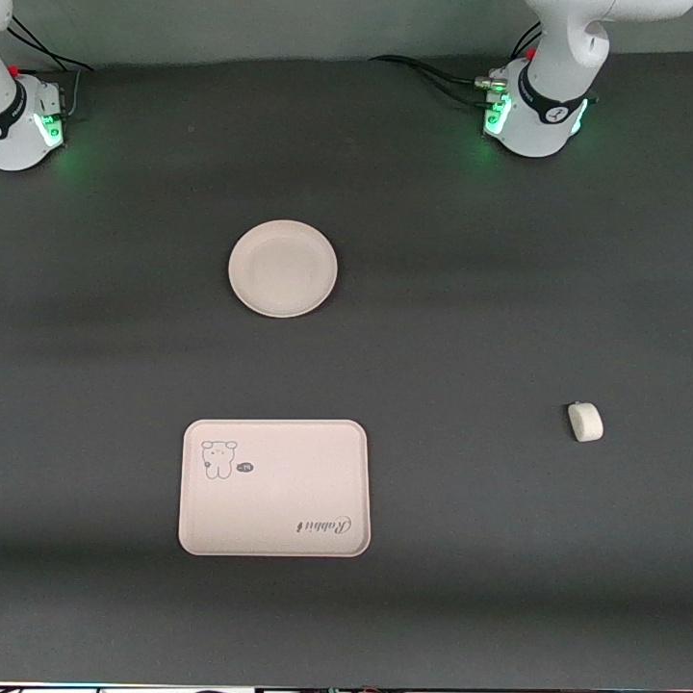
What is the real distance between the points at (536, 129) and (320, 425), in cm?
68.8
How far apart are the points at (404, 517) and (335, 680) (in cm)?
26.2
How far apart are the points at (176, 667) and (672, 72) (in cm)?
146.5
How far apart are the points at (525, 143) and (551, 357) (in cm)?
42.5
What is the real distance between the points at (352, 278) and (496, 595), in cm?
57.2
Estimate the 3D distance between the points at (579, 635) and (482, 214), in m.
0.727
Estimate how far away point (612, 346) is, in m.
1.083
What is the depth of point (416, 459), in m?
1.033
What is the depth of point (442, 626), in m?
0.943
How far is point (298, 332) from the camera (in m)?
1.119
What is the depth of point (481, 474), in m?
1.018
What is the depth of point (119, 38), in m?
1.301
